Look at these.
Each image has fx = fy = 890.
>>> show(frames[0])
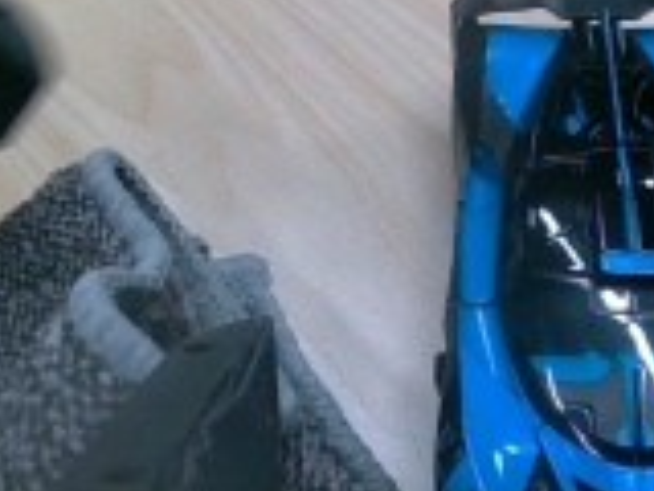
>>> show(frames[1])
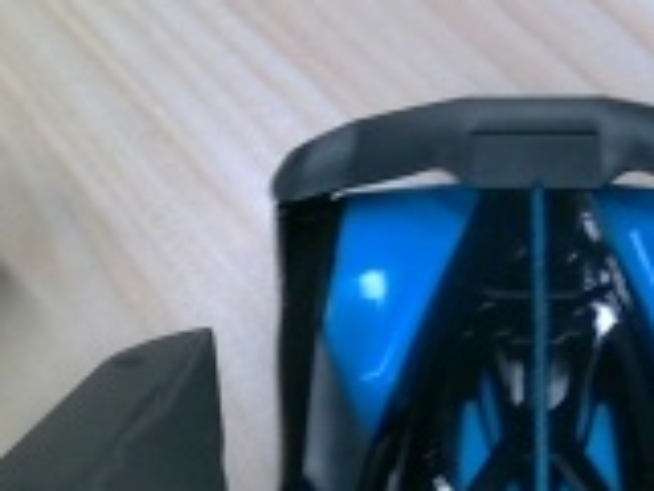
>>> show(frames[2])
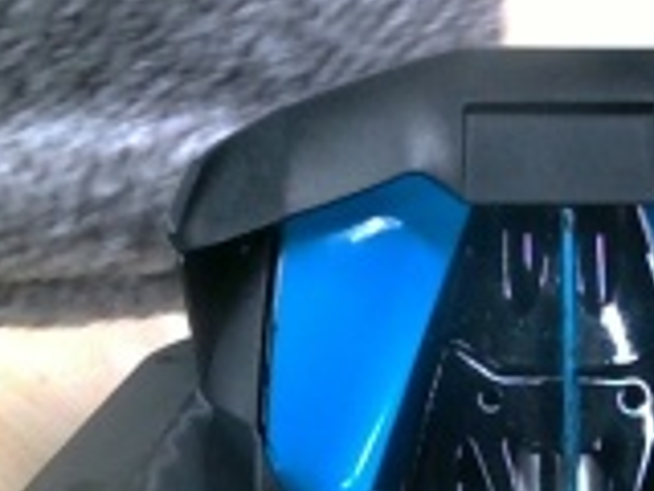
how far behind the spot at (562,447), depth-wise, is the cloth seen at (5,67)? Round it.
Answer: 3 centimetres
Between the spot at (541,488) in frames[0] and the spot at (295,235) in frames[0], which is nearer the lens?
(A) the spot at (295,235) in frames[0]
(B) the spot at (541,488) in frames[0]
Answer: B
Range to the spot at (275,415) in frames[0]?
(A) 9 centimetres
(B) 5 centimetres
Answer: A
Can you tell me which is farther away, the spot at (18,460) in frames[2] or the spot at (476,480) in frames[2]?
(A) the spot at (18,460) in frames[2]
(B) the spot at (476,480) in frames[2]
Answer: A
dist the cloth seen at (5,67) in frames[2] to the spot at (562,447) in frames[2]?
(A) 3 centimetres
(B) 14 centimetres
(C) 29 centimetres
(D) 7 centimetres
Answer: D
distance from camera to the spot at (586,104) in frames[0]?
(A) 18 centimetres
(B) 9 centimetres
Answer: A
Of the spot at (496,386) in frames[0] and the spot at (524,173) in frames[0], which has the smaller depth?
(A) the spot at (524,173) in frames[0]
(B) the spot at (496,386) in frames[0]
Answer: B
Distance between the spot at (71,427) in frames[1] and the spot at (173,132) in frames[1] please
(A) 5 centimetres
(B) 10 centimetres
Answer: B
